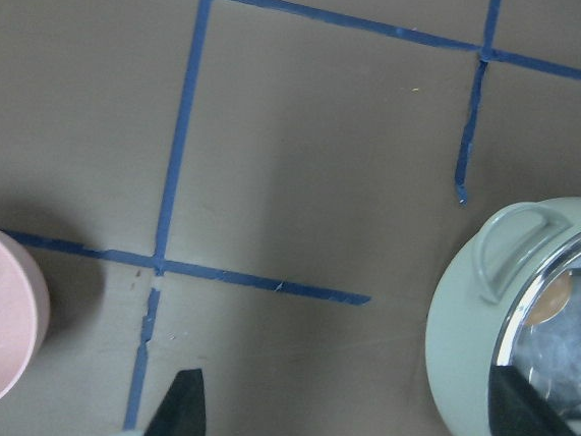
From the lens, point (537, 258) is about 0.31 meters away.
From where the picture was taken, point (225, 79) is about 0.41 meters away.
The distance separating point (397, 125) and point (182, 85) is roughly 0.19 meters.
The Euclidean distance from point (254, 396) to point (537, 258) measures 0.27 meters.
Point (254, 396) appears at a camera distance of 0.43 meters.
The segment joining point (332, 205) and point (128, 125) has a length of 0.19 meters.
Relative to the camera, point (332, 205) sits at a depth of 0.42 meters.
